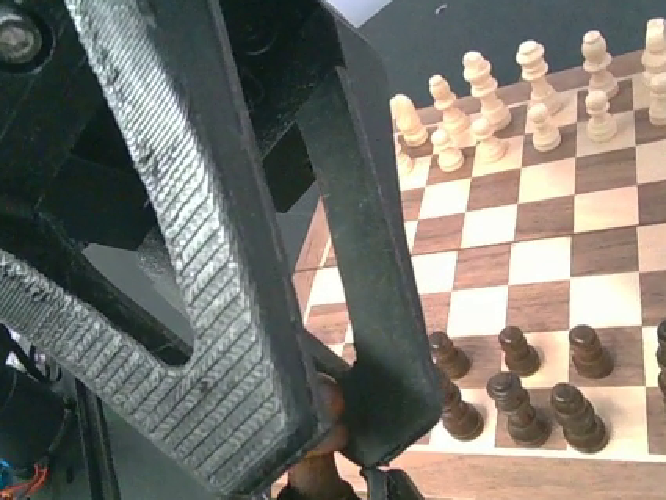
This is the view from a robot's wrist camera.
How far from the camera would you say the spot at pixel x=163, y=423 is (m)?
Approximately 0.075 meters.

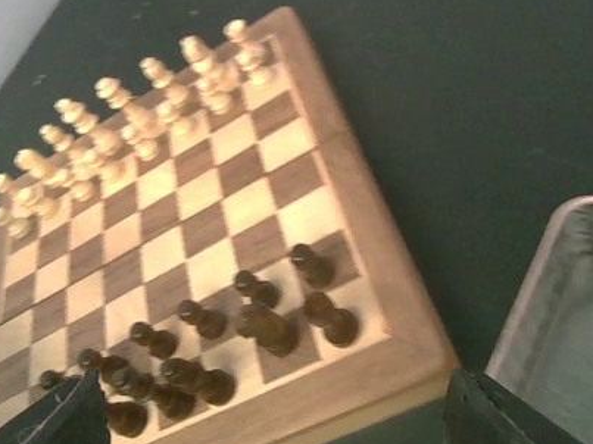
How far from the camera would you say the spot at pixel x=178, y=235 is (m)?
Approximately 0.342 meters.

